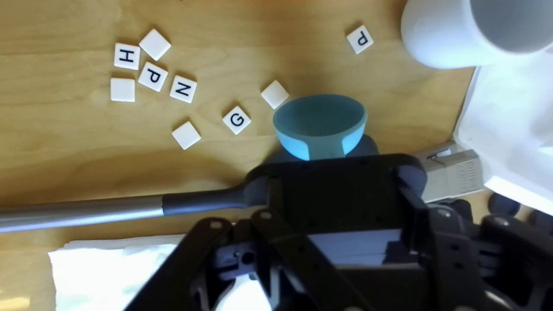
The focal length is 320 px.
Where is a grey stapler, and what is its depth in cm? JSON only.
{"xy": [453, 172], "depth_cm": 25.8}
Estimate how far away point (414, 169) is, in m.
0.153
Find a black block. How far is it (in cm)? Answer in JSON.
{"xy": [341, 190], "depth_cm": 14.5}
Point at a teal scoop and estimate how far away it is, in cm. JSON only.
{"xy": [319, 125], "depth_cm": 21.0}
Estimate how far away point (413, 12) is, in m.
0.257
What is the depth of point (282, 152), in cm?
28.0
